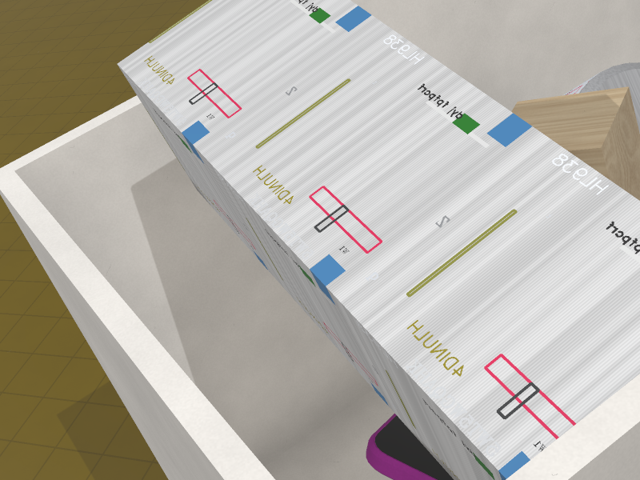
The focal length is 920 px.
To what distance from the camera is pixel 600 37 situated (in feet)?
1.656

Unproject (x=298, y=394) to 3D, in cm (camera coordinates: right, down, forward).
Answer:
(-1.1, 8.2, 48.7)

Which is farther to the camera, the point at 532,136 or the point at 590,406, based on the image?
the point at 532,136

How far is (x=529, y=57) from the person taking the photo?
1.581ft

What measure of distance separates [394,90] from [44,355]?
43.3 cm

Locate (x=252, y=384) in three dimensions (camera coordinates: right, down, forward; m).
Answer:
(-0.034, 0.073, 0.467)

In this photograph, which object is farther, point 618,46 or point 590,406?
point 618,46

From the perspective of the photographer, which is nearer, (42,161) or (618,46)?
(42,161)

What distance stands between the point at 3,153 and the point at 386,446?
69.9cm

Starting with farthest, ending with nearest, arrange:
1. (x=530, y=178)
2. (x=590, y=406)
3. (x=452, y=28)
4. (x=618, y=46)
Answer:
(x=618, y=46) → (x=452, y=28) → (x=530, y=178) → (x=590, y=406)

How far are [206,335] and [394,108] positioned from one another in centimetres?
20.3

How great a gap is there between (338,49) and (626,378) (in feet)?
0.468

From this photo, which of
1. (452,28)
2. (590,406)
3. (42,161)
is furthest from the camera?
(452,28)

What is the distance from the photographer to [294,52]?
0.298 m

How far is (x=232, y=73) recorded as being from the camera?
301 millimetres

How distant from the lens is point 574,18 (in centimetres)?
48.9

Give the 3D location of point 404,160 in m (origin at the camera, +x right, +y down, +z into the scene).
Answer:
(0.024, -0.022, 0.257)

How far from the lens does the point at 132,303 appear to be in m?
0.410

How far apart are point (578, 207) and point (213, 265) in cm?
22.6

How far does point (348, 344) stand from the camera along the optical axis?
11.01 inches

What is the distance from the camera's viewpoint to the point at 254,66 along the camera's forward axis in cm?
30.0

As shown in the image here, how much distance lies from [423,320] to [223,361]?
24.1 cm

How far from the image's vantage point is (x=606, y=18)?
502 mm
